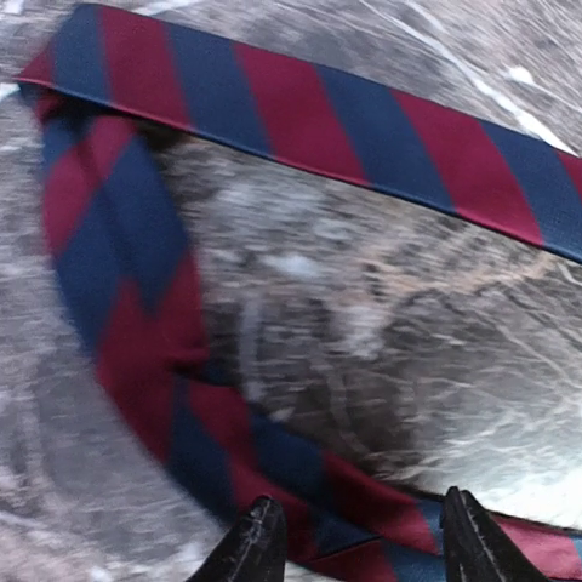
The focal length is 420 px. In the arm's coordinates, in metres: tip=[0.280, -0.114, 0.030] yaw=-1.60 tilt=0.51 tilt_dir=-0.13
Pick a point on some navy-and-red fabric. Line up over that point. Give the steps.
Navy-and-red fabric: pixel (115, 67)
Where the gripper would land: (361, 489)
Error right in the picture ≈ -0.081 m
Error up in the picture ≈ 0.135 m
Picture right, in the arm's axes = (cos(yaw), sin(yaw)) = (cos(-1.60), sin(-1.60)) = (-0.029, -1.000)
Picture up, in the arm's axes = (-sin(yaw), cos(yaw)) = (1.000, -0.029)
Move = error right × picture right + error up × picture up = -0.081 × (-0.029, -1.000) + 0.135 × (1.000, -0.029) = (0.137, 0.077) m
New position = tip + move = (0.280, -0.114) + (0.137, 0.077) = (0.417, -0.037) m
Distance to move = √(0.137² + 0.077²) = 0.157 m
Already lined up (within 0.02 m)? 0.157 ≥ 0.02, so no
